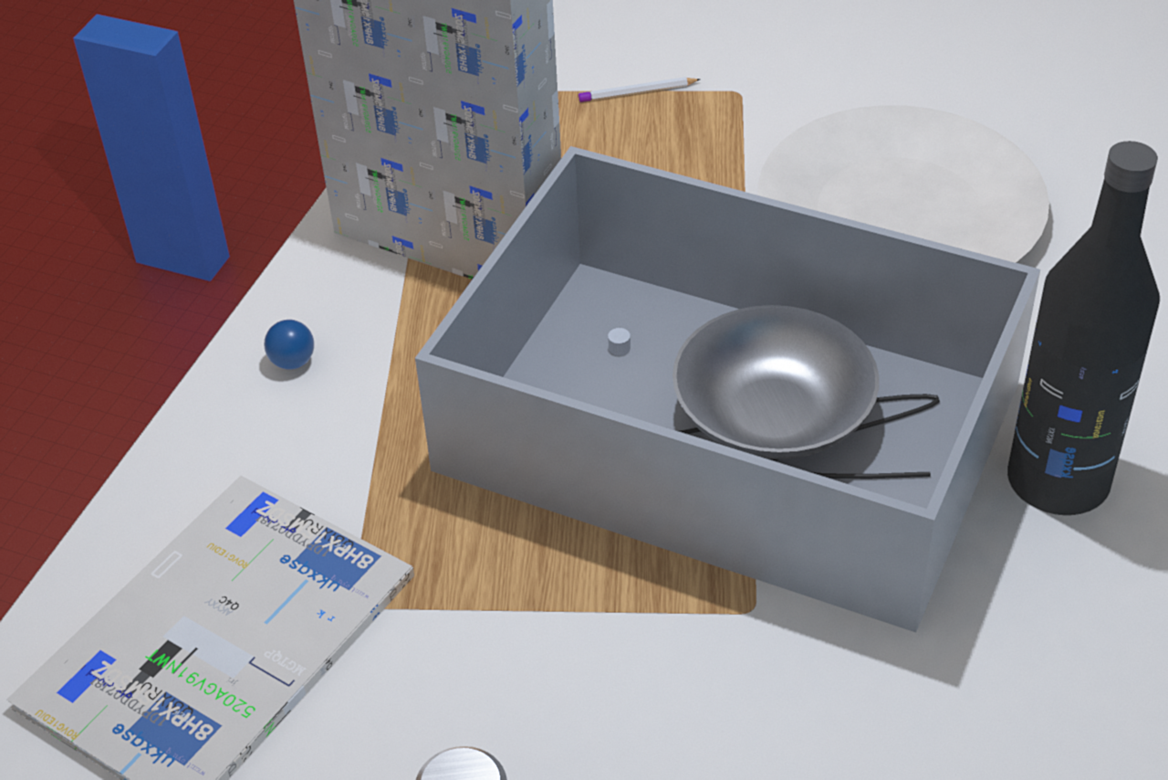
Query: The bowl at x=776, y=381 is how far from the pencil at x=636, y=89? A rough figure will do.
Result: ~0.4 meters
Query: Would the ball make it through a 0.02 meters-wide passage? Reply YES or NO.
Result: NO
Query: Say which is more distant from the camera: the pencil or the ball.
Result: The pencil
